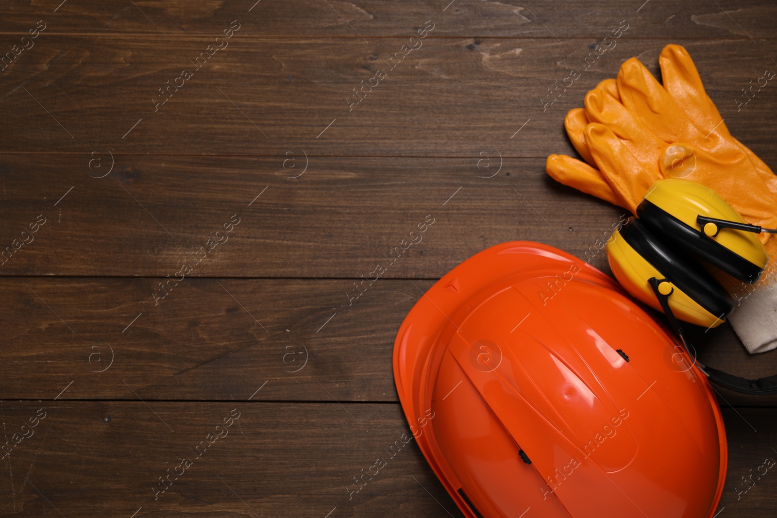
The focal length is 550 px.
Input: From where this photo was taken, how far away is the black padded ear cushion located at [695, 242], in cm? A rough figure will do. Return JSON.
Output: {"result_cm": 37}
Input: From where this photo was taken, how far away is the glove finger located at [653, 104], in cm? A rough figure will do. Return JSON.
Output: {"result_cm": 44}
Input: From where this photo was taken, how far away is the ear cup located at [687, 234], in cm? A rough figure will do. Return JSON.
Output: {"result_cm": 37}
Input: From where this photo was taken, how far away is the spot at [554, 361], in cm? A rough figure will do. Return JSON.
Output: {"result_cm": 35}
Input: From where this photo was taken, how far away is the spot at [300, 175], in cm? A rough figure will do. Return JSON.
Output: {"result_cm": 46}
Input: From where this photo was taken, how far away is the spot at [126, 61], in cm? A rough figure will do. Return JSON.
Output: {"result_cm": 47}
